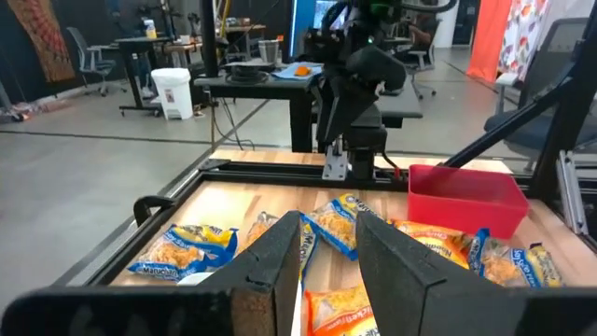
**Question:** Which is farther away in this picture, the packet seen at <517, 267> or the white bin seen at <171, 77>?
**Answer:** the white bin

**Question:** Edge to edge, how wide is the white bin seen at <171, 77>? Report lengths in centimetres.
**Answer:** ~40.6 centimetres

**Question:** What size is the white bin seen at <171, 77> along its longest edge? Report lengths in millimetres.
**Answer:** ~630 millimetres

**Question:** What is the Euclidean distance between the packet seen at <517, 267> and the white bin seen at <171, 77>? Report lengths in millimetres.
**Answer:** ~4099 millimetres

